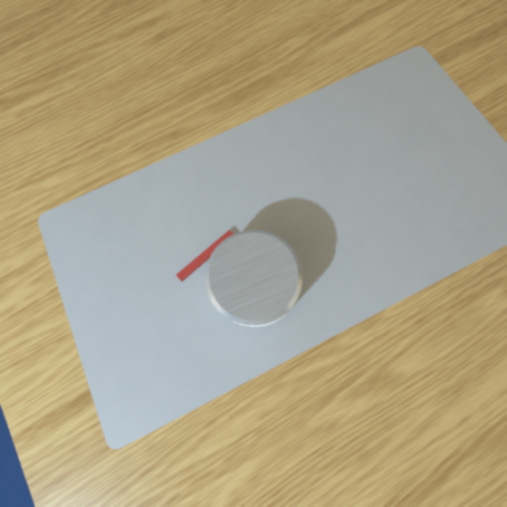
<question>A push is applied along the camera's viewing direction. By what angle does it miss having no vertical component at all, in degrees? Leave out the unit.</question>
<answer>74</answer>
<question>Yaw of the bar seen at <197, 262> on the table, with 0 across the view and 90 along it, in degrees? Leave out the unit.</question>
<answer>42</answer>
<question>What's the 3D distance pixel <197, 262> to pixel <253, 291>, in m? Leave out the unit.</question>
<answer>0.072</answer>
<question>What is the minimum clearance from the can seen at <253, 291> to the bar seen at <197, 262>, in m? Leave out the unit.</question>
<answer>0.006</answer>
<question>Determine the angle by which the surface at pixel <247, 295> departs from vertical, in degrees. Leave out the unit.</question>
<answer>90</answer>
